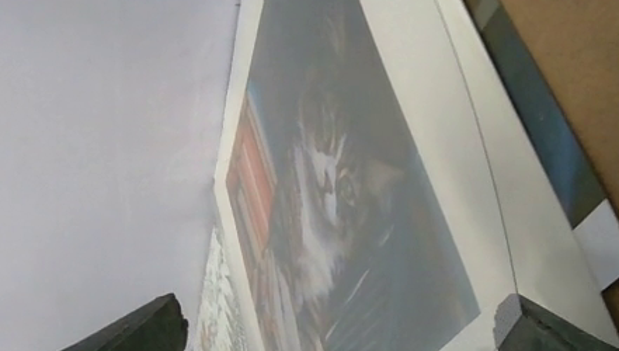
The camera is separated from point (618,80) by 13 centimeters.
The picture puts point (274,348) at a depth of 44 centimeters.
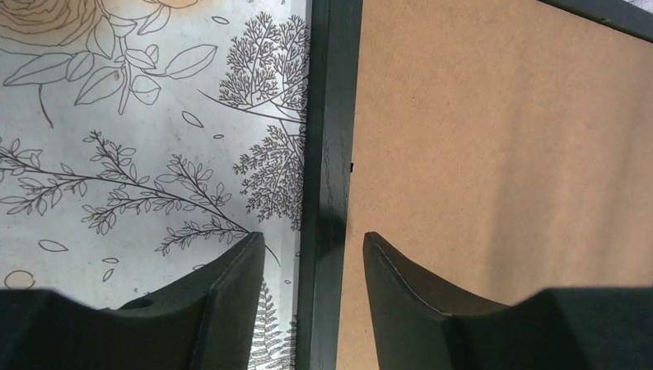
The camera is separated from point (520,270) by 25 centimeters.
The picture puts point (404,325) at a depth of 8 centimeters.
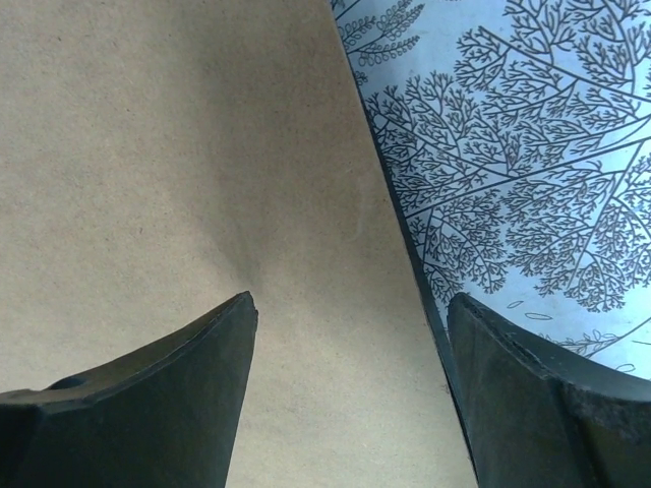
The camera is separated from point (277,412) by 21 centimeters.
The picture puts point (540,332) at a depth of 16 centimeters.
